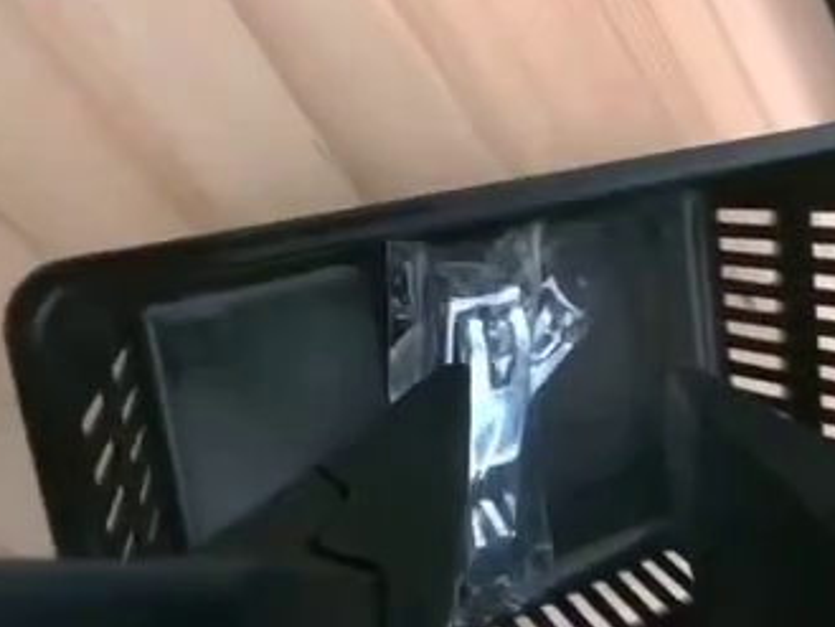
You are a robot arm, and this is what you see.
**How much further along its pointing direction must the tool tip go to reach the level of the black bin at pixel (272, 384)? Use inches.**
approx. 1.7 in

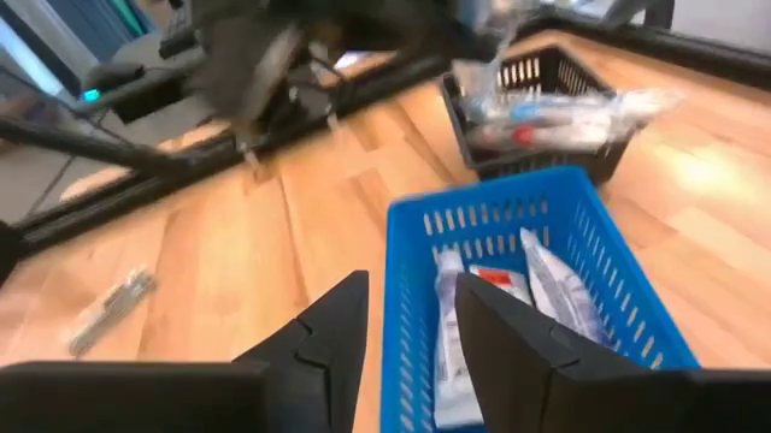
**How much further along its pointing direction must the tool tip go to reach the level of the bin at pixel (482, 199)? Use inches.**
approx. 5.1 in

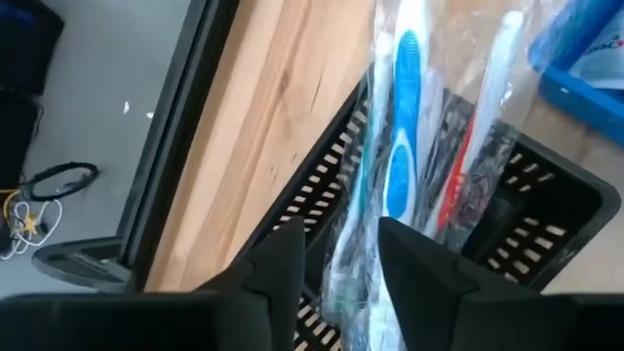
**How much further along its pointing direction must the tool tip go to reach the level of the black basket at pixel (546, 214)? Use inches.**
approx. 1.3 in

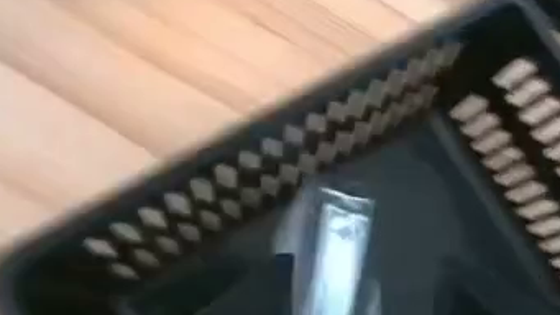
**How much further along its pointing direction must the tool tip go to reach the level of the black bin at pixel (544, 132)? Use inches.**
approx. 2.6 in

